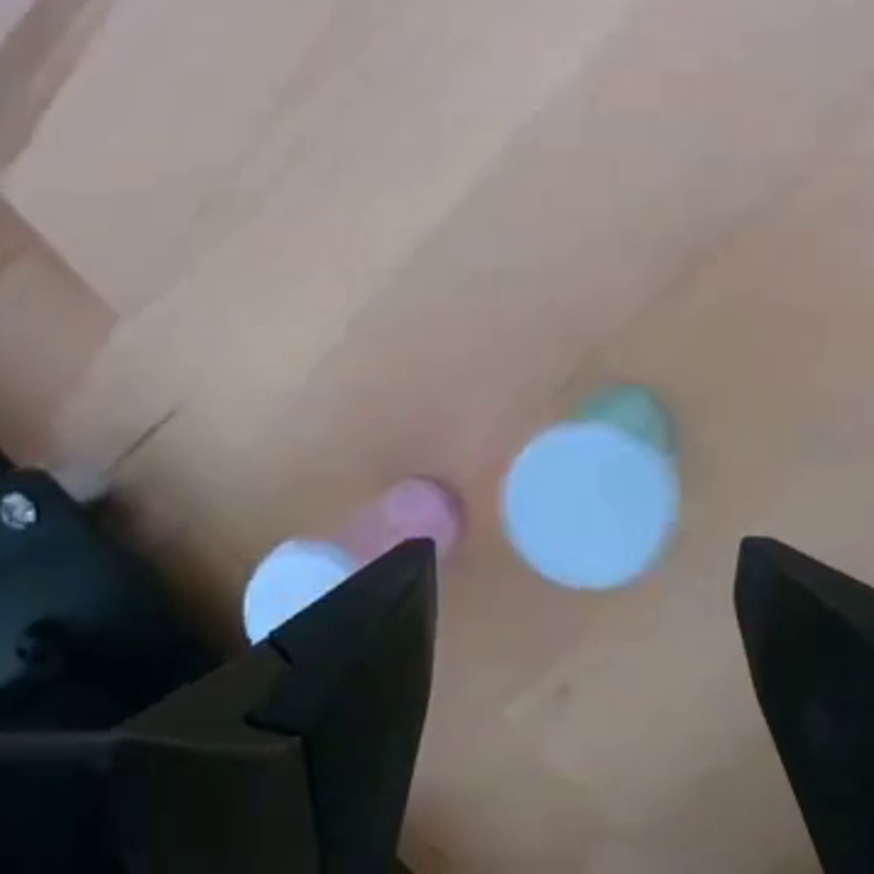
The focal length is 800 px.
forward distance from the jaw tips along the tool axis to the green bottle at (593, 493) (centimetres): 1.9
